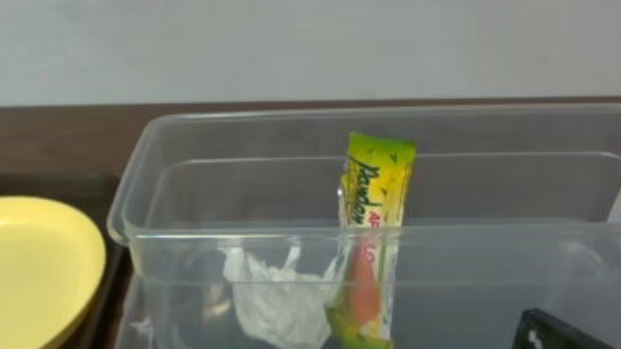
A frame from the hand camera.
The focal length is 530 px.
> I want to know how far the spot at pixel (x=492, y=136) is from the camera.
36.2 centimetres.
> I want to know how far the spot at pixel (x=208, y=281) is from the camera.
25.4 centimetres.
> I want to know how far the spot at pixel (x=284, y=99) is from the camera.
61.7 centimetres.
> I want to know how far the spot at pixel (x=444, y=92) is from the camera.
62.6 centimetres.
